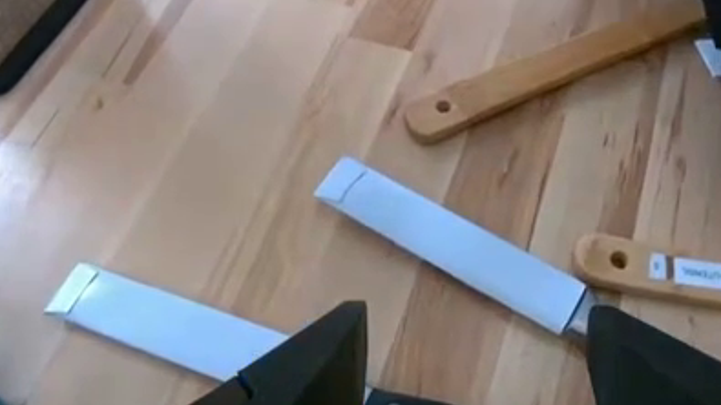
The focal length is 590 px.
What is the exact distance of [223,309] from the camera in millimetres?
267

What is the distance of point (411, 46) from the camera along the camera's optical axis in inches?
13.22

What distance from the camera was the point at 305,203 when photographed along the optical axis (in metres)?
0.290

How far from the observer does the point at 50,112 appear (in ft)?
1.105

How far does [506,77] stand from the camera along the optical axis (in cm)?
30.7

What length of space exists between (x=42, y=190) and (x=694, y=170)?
1.057 feet

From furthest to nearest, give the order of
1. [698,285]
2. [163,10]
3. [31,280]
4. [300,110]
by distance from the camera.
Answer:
[163,10]
[300,110]
[31,280]
[698,285]

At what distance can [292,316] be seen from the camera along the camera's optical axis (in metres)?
0.261

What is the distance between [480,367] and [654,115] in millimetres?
163

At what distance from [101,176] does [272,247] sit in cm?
10.0

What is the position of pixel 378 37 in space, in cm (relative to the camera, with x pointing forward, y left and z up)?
(34.2, -1.1, 9.3)

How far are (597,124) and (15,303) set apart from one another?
28.9 cm

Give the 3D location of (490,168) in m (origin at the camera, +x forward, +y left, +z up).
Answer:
(0.289, -0.065, 0.017)

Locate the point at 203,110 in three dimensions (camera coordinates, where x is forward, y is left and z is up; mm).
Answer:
(327, 82, 48)

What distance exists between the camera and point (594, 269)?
0.814 ft

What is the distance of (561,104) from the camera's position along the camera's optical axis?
304 mm

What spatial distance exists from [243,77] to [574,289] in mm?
208

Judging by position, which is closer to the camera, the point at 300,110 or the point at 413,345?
the point at 413,345

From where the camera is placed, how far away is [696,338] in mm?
234

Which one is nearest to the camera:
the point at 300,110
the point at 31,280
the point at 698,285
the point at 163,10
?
the point at 698,285

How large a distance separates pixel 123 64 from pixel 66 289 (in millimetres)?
136

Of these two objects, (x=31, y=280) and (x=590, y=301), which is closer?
(x=590, y=301)

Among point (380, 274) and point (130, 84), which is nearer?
point (380, 274)
